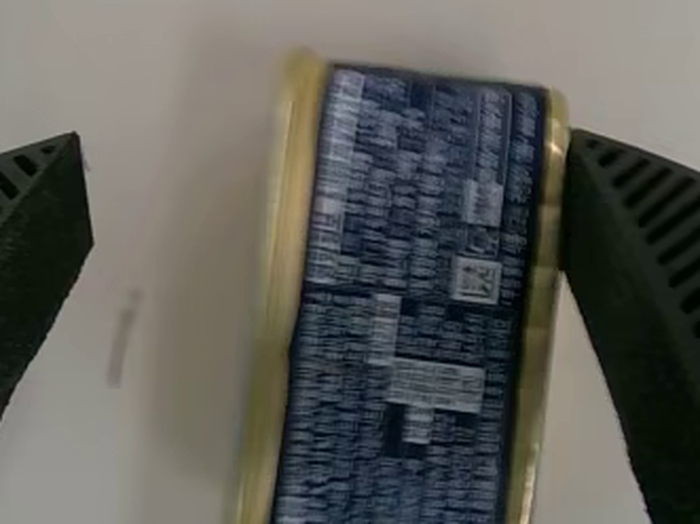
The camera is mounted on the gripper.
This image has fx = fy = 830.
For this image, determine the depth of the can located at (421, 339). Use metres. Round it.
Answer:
0.13 metres
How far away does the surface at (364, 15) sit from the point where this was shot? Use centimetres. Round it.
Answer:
22 centimetres
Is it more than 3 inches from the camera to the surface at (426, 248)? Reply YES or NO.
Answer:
YES
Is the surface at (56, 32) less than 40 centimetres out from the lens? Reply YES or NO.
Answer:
YES
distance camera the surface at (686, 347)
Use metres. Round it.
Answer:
0.09 metres
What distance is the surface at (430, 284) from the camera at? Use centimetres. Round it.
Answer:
13 centimetres
